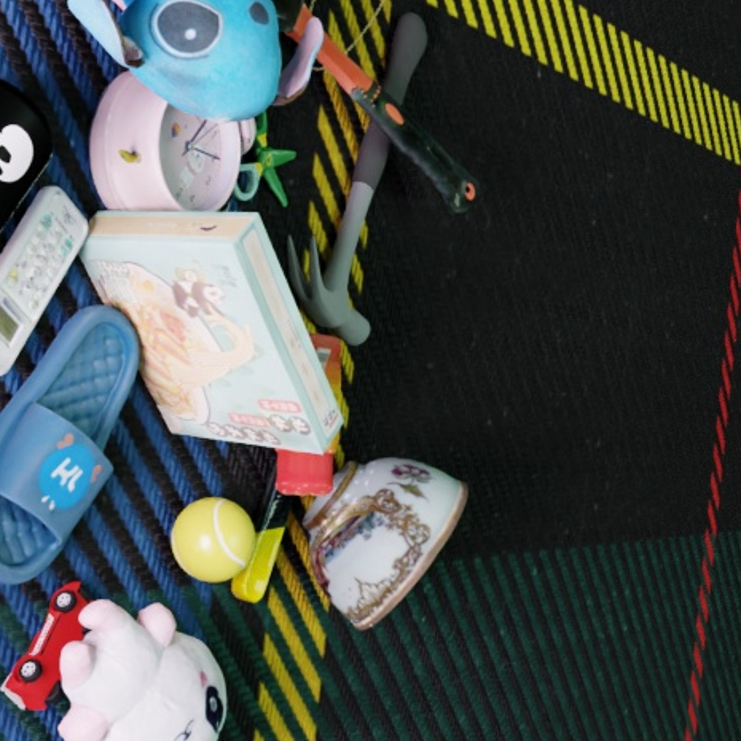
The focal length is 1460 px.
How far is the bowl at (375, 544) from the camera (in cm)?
127.1
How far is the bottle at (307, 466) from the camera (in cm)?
122.2
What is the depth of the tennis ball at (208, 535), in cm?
113.4
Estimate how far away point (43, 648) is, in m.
1.016
